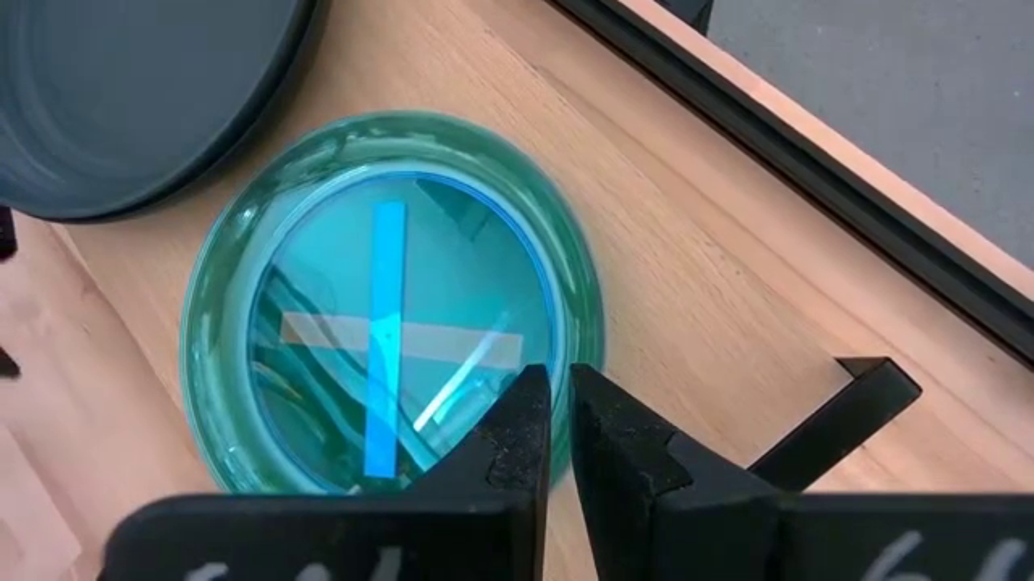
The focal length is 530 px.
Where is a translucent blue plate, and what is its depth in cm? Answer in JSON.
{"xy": [388, 349], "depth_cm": 19.3}
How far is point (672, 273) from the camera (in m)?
0.176
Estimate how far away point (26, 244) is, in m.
0.439
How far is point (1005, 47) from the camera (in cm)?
102.9
